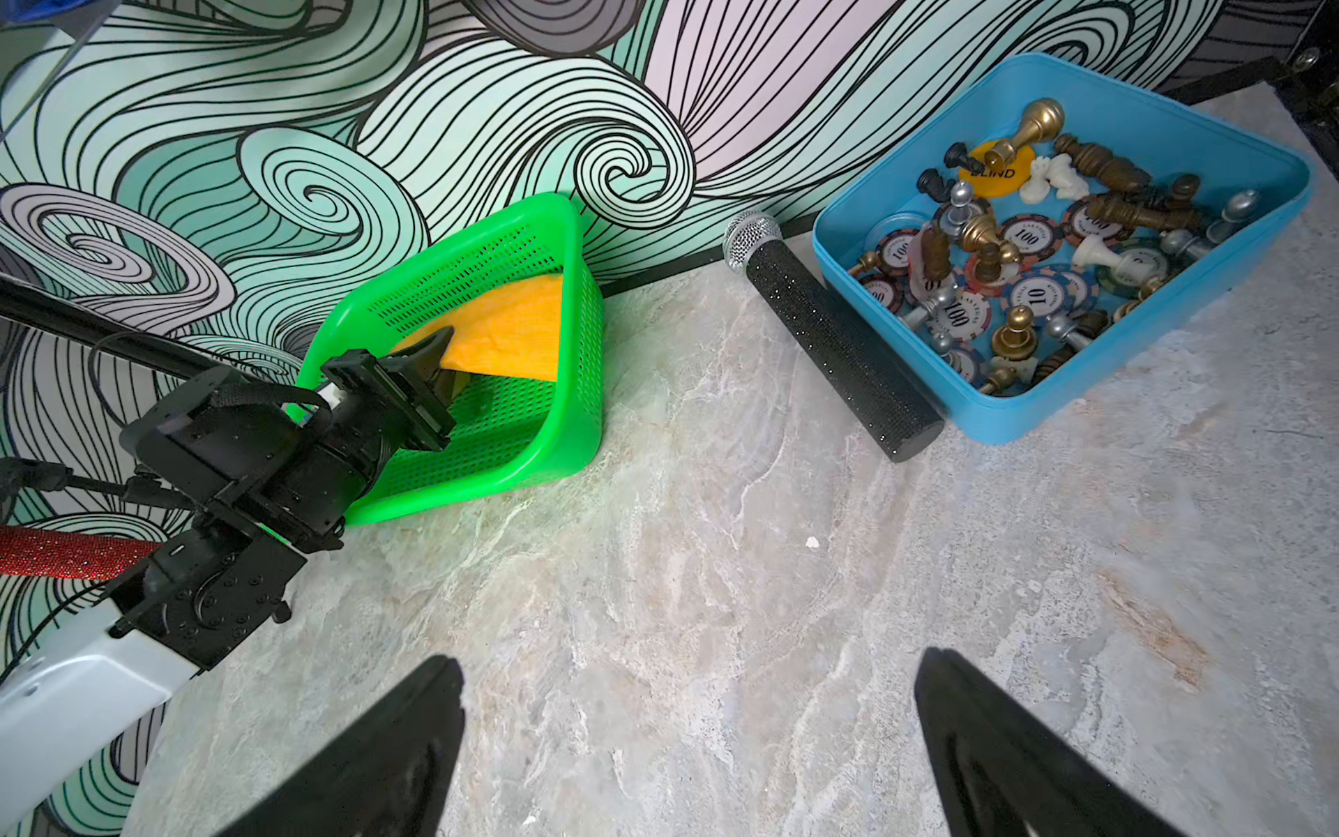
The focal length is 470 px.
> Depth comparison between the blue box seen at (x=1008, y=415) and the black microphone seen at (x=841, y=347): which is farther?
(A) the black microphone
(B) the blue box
(A) the black microphone
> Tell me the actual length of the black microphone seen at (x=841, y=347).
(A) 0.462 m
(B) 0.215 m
(B) 0.215 m
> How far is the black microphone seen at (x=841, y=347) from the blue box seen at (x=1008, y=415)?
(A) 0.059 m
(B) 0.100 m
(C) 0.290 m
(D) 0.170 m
(B) 0.100 m
